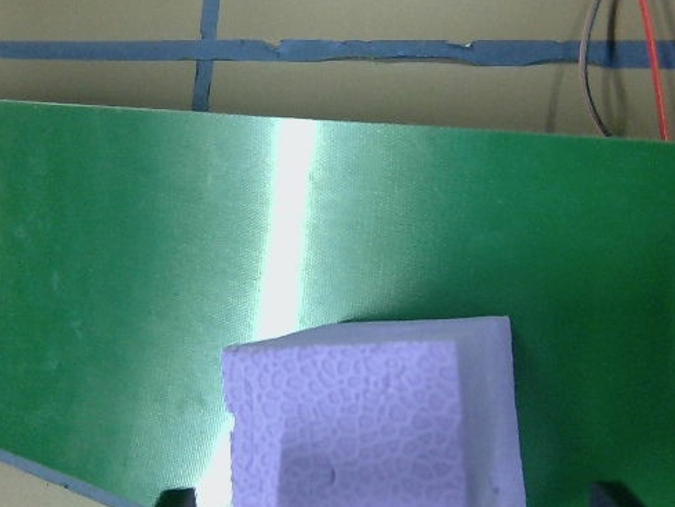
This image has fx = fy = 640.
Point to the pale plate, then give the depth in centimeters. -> There isn't a pale plate in this view.
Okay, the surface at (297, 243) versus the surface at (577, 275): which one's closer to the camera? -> That would be the surface at (577, 275).
